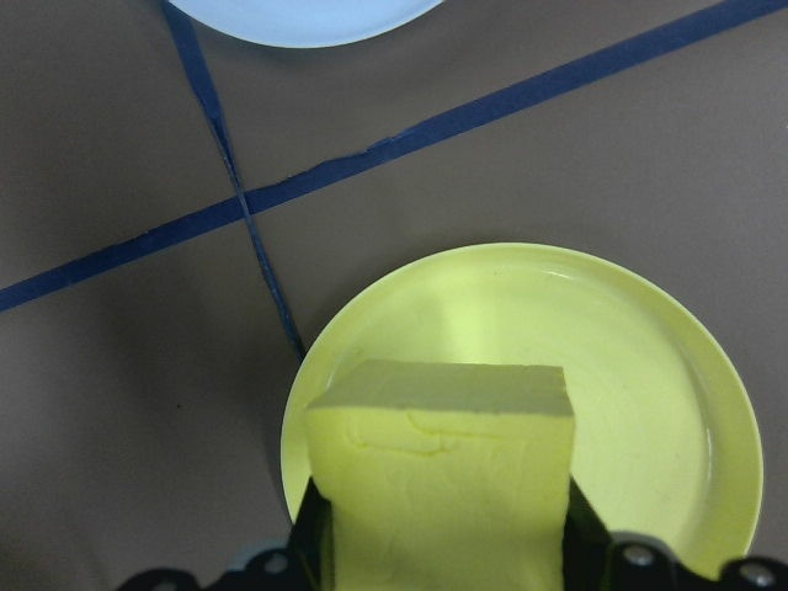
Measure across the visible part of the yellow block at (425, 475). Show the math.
Physical size ~ 6.1 cm
Edges: (313, 475), (570, 475)
Size in the image = 570 - 313 = 257 px
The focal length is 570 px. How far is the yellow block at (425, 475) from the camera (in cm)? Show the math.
Distance = focal length * physical size / size in the image = 570 * 6.1 / 257 = 13.5 cm
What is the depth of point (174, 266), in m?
0.26
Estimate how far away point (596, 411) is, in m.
0.24
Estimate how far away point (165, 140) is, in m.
0.26
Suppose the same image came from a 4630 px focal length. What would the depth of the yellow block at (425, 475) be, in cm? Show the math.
Distance = focal length * physical size / size in the image = 4630 * 6.1 / 257 = 109.9 cm
